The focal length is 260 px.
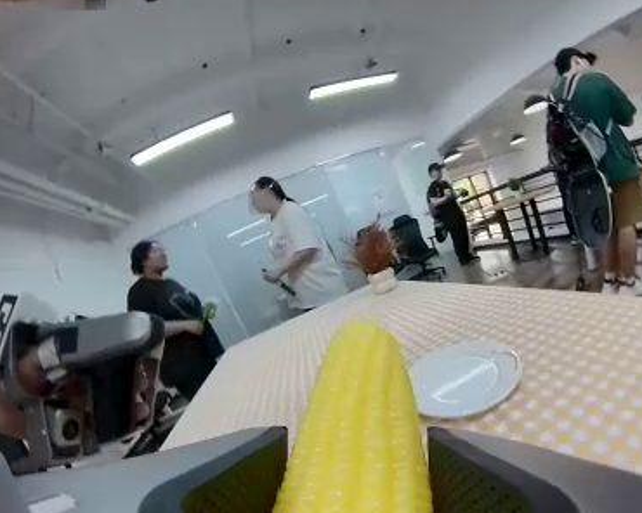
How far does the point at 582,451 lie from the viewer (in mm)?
108

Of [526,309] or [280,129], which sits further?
[280,129]

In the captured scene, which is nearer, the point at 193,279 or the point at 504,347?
the point at 504,347

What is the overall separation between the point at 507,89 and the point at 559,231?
6.961ft

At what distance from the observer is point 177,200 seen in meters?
3.780

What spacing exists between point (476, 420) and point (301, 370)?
16.23 inches

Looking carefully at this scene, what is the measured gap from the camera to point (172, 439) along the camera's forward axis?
0.445 m

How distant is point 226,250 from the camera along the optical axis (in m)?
3.846

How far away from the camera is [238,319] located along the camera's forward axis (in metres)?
3.798

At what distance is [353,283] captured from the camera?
163.52 inches

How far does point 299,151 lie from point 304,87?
3.363ft

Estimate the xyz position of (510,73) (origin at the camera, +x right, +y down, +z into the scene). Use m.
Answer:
(2.359, -2.517, 2.621)

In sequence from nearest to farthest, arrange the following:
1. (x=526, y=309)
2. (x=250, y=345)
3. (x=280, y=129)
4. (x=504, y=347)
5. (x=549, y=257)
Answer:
(x=504, y=347) < (x=526, y=309) < (x=250, y=345) < (x=549, y=257) < (x=280, y=129)

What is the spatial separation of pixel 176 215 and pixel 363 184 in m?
2.940

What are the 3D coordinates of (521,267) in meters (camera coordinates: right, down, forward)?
(2.252, 0.065, 2.467)

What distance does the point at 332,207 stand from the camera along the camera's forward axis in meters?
4.162

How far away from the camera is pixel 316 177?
4.154 m

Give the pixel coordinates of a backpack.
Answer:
[592, 141]
